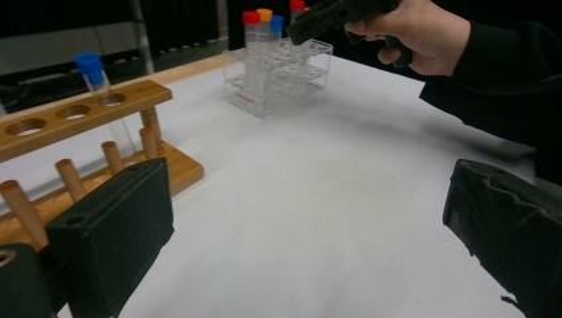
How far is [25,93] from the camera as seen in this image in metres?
1.59

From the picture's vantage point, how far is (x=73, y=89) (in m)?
1.69

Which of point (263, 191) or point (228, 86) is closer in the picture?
point (263, 191)

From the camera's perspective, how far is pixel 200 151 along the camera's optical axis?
0.33 metres

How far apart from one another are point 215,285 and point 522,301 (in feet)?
0.60

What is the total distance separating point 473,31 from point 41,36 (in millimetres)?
1748

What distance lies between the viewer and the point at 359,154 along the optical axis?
0.35 m

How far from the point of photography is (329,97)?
46.9 centimetres

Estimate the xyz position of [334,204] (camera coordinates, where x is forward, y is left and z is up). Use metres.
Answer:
(0.279, -0.052, -0.044)

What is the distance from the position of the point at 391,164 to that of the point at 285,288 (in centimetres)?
19.9

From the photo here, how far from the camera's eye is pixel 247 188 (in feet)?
0.95

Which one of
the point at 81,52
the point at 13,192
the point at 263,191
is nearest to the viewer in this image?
the point at 13,192

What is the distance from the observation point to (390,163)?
0.34 m

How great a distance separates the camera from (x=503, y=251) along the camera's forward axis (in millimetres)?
69

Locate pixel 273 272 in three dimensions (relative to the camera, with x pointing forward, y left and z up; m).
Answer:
(0.218, 0.006, -0.085)

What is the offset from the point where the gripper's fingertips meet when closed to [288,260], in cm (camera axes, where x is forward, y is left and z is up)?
(11.3, 0.4, -7.2)

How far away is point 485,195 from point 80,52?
1.88 meters

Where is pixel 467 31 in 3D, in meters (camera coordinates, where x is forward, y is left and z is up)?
(0.301, -0.196, 0.136)

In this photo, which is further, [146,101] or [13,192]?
[146,101]

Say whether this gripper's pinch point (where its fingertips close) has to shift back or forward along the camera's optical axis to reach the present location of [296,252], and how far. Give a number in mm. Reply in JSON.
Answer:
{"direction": "forward", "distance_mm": 119}

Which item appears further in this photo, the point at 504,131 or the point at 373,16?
the point at 504,131

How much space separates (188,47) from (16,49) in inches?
52.09

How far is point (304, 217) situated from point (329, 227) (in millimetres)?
24

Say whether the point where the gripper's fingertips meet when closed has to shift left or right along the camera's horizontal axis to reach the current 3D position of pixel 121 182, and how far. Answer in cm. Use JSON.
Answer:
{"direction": "left", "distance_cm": 4.9}

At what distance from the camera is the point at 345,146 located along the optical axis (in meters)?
0.36

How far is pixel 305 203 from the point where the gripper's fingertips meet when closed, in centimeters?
16.8

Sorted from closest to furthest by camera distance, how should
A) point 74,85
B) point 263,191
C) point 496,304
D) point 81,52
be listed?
1. point 496,304
2. point 263,191
3. point 81,52
4. point 74,85
